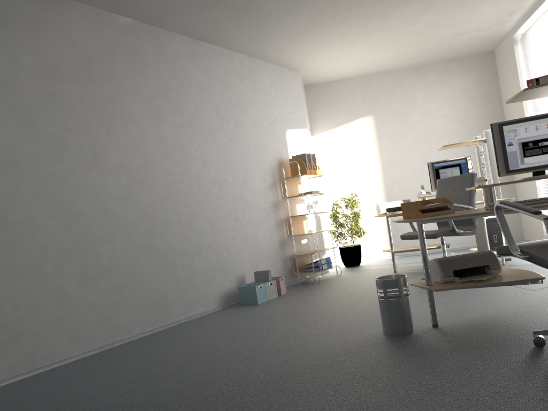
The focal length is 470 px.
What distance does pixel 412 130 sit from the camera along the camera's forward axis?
757 centimetres

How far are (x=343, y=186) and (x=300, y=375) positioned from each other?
540cm

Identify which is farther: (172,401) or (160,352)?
(160,352)

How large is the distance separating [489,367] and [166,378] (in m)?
1.81

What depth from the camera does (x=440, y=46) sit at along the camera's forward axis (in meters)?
6.79

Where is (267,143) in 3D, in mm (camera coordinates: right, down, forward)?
(-87, -803, 6166)

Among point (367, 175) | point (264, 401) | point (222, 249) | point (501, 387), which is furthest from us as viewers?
point (367, 175)

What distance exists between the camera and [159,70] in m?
4.82

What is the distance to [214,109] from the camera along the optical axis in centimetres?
543

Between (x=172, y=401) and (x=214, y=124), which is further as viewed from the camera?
(x=214, y=124)

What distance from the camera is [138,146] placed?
4.48 meters

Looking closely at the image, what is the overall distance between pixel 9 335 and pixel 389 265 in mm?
4883

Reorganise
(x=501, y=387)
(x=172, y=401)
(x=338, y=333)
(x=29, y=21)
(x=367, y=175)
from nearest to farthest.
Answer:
(x=501, y=387) → (x=172, y=401) → (x=338, y=333) → (x=29, y=21) → (x=367, y=175)

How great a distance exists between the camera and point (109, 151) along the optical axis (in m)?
4.21

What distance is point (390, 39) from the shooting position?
621cm

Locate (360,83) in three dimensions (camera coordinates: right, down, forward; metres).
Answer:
(1.41, -1.99, 7.71)

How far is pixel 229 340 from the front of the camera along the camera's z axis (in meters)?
3.60

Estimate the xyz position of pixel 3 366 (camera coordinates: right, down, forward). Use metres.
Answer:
(-1.87, 1.11, 3.28)

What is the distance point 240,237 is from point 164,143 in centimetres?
142

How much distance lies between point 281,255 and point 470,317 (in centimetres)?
308

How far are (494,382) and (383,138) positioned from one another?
588cm

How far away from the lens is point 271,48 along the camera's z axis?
5947 millimetres

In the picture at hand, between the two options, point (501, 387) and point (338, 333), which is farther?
point (338, 333)
